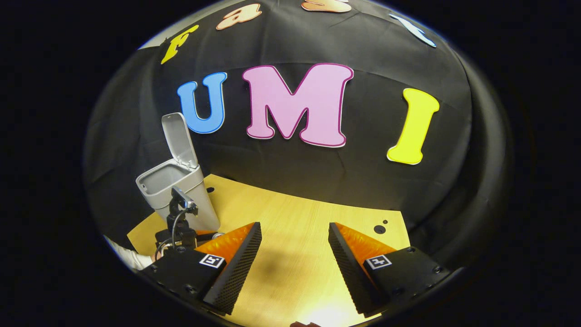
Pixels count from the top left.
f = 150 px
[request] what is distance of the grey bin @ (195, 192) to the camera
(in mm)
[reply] 372
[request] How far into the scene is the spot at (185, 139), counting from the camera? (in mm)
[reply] 336
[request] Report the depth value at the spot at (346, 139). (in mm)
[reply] 435
